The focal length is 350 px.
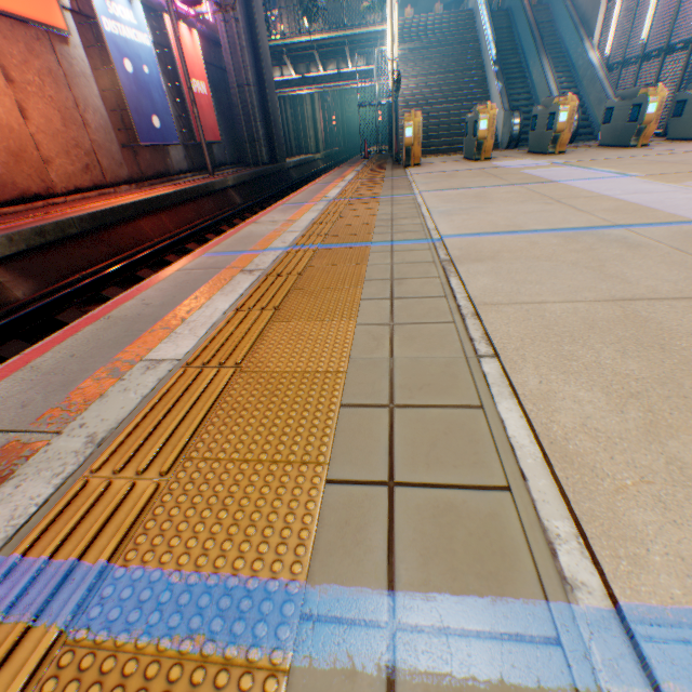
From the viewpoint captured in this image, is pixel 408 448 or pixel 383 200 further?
pixel 383 200

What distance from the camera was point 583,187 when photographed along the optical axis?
15.9 ft

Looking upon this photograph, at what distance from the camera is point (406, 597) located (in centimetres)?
76

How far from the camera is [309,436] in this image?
3.93 feet

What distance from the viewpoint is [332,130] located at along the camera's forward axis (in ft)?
163

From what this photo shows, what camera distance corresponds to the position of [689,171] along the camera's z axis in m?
5.29

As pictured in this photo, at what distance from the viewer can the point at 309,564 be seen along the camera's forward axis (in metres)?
0.84

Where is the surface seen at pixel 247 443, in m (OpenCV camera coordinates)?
(-0.34, 0.34, 1.19)

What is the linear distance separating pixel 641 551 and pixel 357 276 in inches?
83.4

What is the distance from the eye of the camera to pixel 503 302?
1928 mm

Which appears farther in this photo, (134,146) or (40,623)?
(134,146)

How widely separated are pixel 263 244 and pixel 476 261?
224 centimetres

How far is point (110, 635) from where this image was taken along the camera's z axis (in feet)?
2.44

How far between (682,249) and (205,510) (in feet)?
10.8

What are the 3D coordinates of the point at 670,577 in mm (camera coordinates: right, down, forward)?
(683, 488, 728)

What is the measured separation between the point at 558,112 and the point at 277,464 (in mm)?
11696

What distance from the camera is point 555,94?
13.8 m

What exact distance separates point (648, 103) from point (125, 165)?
15.8 metres

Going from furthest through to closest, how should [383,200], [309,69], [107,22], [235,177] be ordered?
[309,69] > [235,177] > [107,22] > [383,200]

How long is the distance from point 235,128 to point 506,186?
20.8 metres

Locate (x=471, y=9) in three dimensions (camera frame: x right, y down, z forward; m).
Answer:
(6.70, -17.90, 18.39)

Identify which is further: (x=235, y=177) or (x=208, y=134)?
(x=208, y=134)

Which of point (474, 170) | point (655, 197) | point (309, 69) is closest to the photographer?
point (655, 197)
